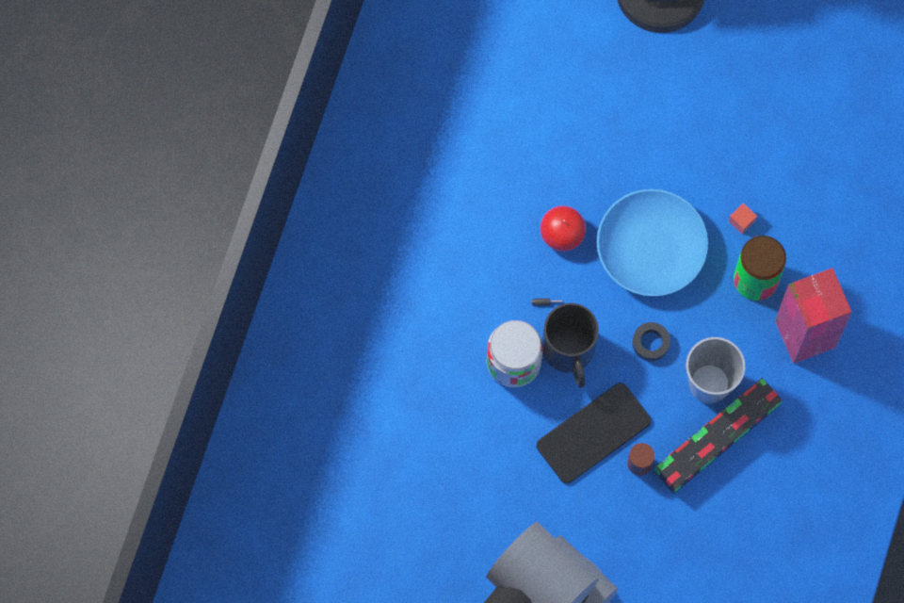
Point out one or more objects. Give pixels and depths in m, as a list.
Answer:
- can [759, 268]: 5.251 m
- cylinder [640, 459]: 5.246 m

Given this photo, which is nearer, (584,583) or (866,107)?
(584,583)

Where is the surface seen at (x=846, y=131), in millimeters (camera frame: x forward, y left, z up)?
(5435, -581, 251)

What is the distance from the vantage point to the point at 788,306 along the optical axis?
5.224 meters

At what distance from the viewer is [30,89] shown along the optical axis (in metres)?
6.199

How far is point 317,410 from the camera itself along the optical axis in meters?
5.314

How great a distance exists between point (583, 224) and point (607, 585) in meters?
0.557

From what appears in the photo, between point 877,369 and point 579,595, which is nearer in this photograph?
point 579,595

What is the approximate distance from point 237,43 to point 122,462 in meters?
0.745

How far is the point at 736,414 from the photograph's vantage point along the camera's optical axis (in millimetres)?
5282

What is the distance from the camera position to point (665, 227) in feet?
17.679

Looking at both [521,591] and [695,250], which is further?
[695,250]

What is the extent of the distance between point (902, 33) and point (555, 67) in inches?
20.47

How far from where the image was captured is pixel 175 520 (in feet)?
17.074

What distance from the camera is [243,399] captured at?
5316 millimetres

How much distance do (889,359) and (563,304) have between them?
48.9cm

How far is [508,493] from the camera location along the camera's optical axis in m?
5.285

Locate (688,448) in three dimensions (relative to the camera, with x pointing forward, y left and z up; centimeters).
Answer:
(526.8, -33.9, -20.9)
